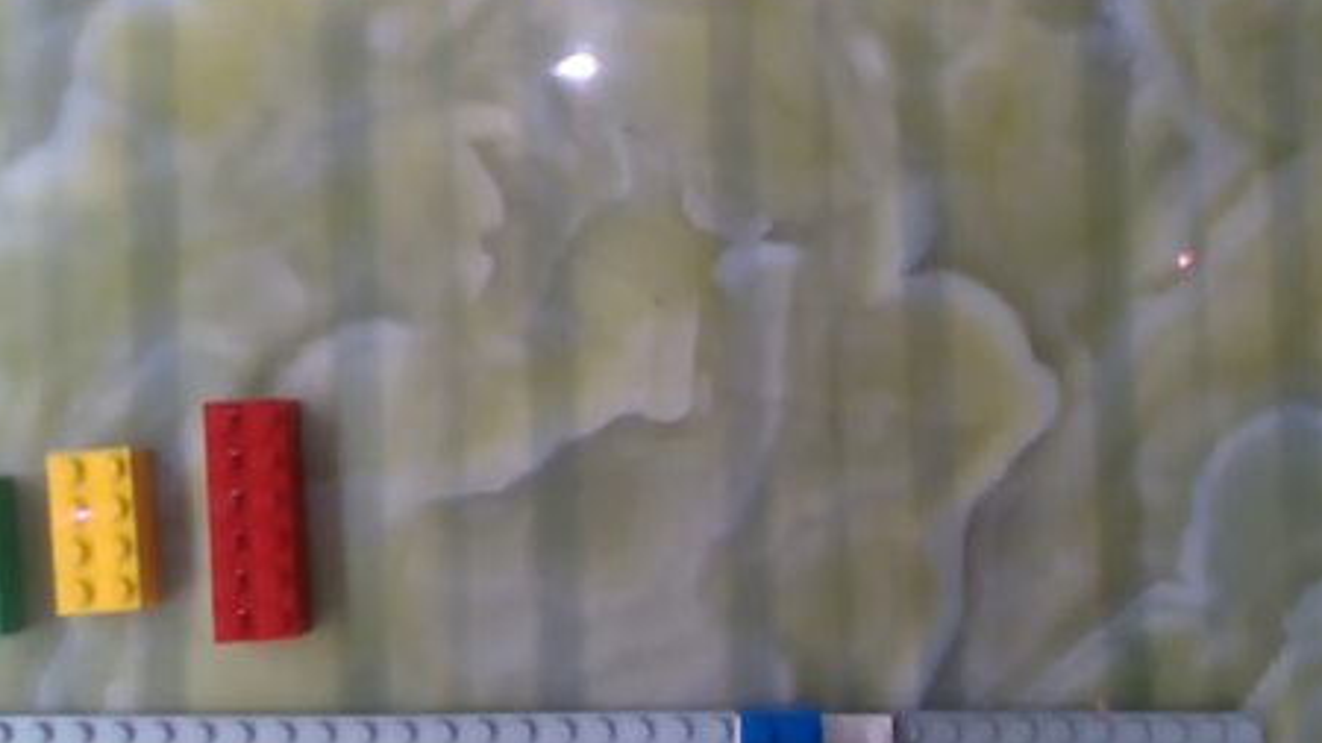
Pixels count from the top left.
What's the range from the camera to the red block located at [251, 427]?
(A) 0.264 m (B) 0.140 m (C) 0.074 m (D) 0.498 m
(A)
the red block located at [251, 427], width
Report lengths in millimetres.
18 mm
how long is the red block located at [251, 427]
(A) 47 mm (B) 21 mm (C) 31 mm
(A)
